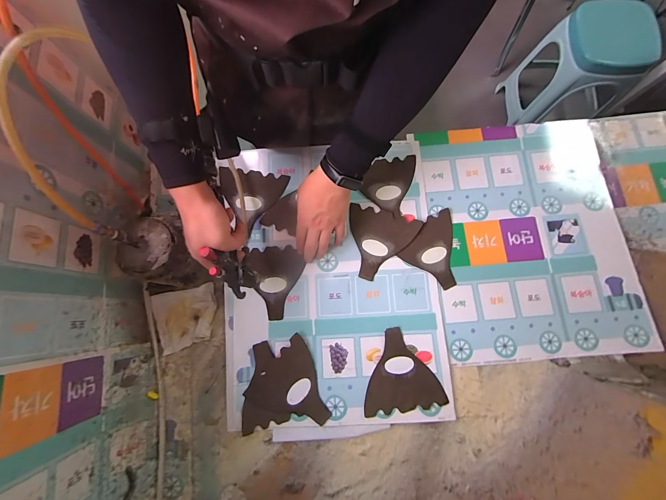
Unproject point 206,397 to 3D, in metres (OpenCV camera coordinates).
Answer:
(-0.224, 0.259, 0.514)

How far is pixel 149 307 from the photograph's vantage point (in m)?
0.536

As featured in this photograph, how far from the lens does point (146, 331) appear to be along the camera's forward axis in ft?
1.778

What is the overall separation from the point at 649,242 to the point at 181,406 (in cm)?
94.2

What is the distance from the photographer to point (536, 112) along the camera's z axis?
3.977ft

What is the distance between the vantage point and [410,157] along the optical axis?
1.953ft

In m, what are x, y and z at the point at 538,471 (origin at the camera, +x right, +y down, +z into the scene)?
(0.283, 0.304, 0.402)

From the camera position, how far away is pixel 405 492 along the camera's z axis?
482 millimetres

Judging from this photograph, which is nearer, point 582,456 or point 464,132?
point 582,456

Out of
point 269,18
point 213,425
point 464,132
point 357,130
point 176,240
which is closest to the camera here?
point 269,18

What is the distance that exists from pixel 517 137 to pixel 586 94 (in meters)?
1.086

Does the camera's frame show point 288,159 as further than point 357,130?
Yes

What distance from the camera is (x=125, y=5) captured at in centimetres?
28.2

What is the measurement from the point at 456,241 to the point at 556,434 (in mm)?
328

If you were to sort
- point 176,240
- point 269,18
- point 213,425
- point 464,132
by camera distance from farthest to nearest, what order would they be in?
point 464,132 > point 213,425 > point 176,240 > point 269,18

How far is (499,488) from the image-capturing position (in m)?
0.417

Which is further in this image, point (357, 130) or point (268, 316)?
point (268, 316)

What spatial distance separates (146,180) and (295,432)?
559 millimetres

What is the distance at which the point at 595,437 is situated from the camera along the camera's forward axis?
381mm

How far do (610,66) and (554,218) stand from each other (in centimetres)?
89.8

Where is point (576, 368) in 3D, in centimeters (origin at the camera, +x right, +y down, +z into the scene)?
(41.5, 20.1, 49.6)

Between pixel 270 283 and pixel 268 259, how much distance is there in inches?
1.80

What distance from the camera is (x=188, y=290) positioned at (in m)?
0.533
